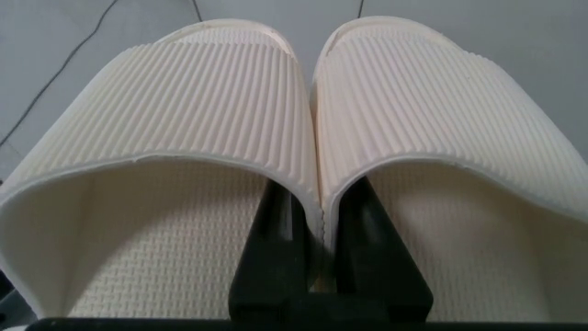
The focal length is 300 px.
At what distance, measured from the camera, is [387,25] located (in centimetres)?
17.3

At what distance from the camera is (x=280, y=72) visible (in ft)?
0.427

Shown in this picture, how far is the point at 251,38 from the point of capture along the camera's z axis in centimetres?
17.5
